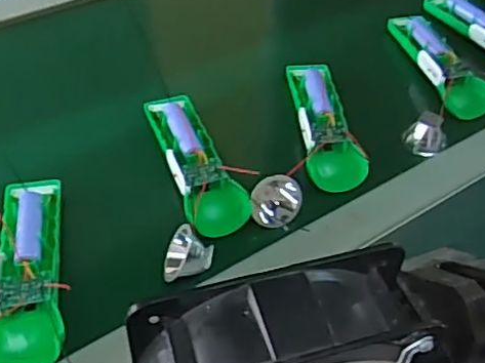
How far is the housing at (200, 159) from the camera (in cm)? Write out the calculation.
Endpoints: (174, 97), (228, 236)
Actual size ~ 12.7 cm
Apparent size = sqrt((228 - 174)**2 + (236 - 97)**2) = 149 px
Focal length ~ 640 px
Distance from the camera = focal length * actual size / apparent size = 640 * 12.7 / 149 = 54.6 cm
